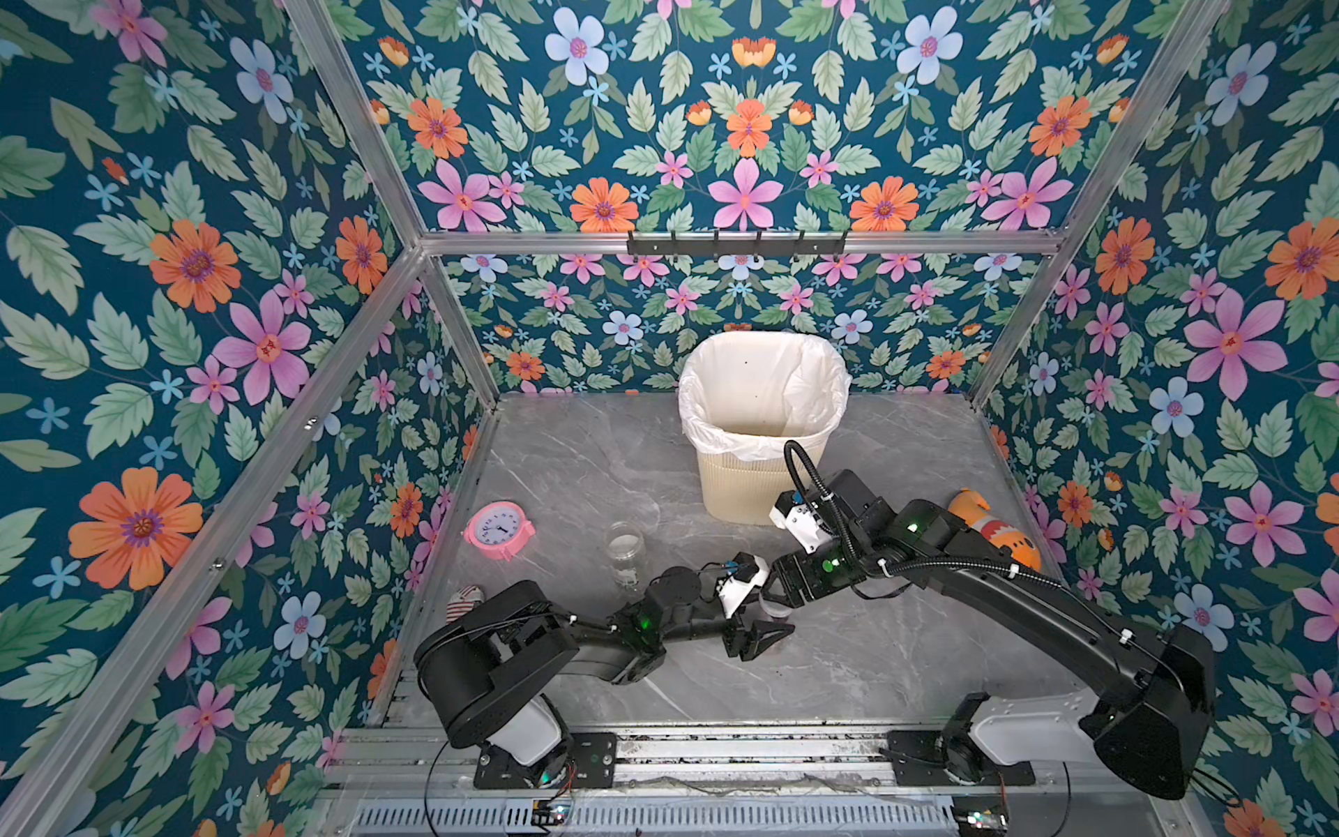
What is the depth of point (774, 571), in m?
0.669
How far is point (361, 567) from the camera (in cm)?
83.2
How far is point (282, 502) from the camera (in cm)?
67.6
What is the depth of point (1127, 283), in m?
0.831
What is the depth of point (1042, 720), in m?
0.542
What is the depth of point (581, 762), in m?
0.750
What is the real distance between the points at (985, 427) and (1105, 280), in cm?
42.5
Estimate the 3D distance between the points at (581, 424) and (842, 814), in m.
0.873
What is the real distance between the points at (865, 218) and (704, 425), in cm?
50.6
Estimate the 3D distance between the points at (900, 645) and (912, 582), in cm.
39.4
